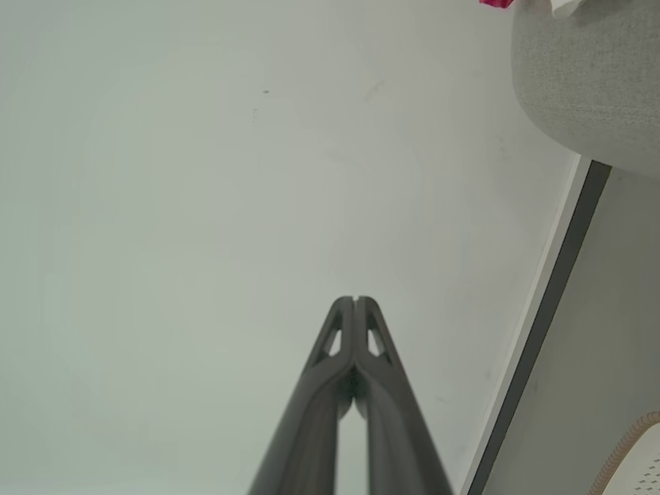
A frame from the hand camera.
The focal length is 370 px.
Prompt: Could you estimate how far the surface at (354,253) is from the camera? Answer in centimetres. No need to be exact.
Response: 68

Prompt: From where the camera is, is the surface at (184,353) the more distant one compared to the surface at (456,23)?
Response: Yes

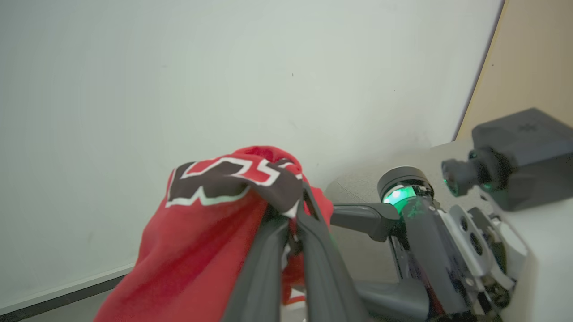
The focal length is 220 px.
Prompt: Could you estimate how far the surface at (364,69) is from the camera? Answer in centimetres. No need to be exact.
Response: 84

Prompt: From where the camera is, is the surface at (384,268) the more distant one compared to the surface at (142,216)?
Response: No

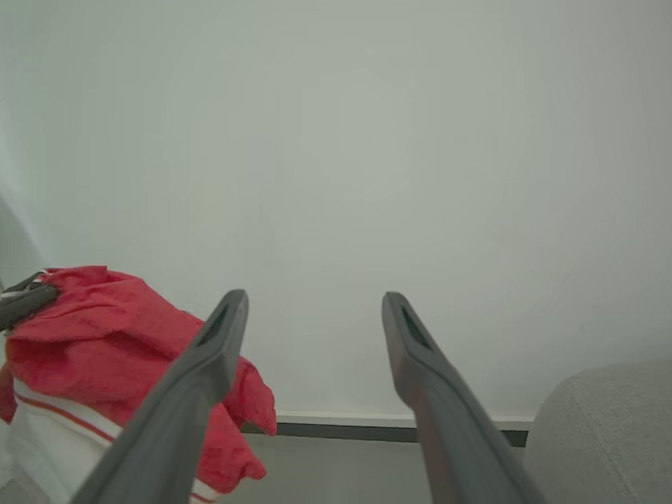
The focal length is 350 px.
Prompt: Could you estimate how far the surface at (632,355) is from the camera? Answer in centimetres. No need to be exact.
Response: 58

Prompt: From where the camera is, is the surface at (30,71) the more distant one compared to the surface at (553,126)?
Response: Yes

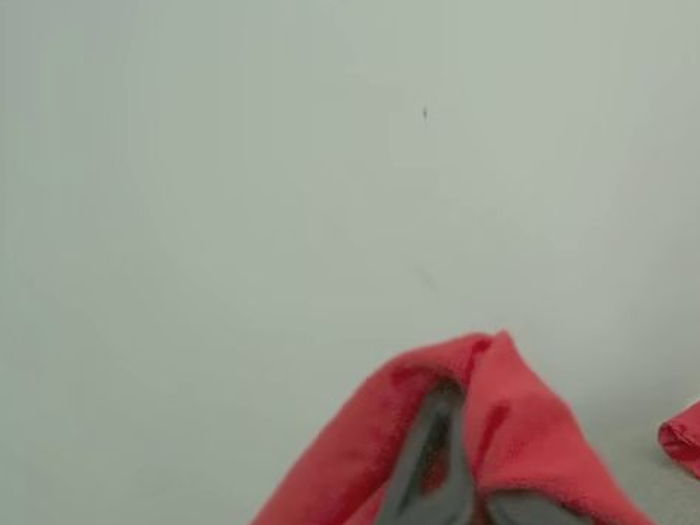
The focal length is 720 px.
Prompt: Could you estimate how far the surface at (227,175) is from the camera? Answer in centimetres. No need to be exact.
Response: 61

